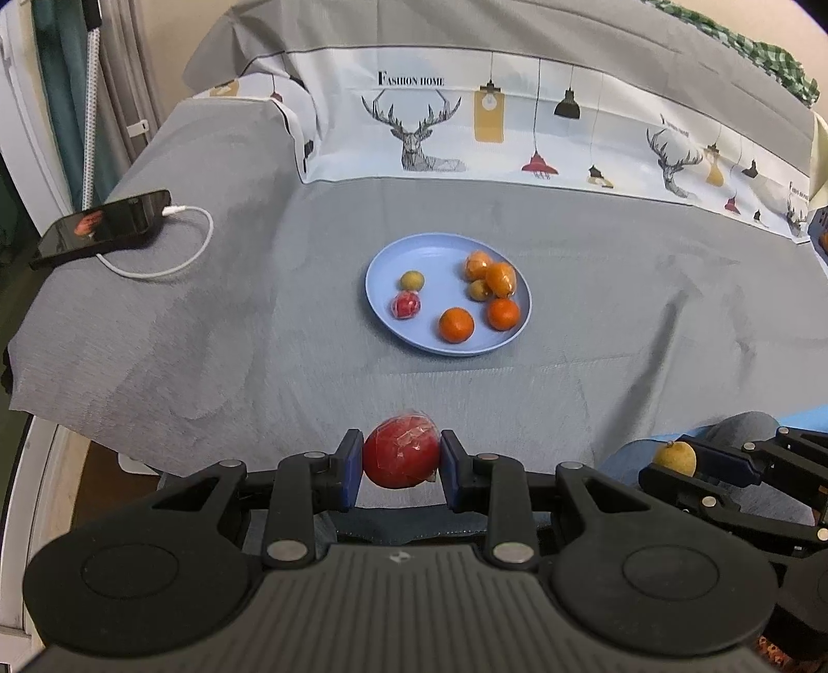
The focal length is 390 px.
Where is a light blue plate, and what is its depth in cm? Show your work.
Location: (438, 255)
Edges: (366, 274), (529, 315)
Apparent span = sqrt((529 - 366)**2 + (315 - 274)**2) = 168 px
Actual span ~ 20.4 cm
Depth = focal length * actual span / apparent span = 390 * 20.4 / 168 = 47.4 cm
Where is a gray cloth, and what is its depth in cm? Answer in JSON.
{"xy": [671, 319], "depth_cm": 46.9}
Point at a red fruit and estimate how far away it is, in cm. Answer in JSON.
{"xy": [401, 454], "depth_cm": 13.1}
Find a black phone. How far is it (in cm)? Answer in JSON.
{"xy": [128, 223], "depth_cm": 27.5}
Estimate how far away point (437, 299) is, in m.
0.470
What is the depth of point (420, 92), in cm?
64.0
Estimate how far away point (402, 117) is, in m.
0.668
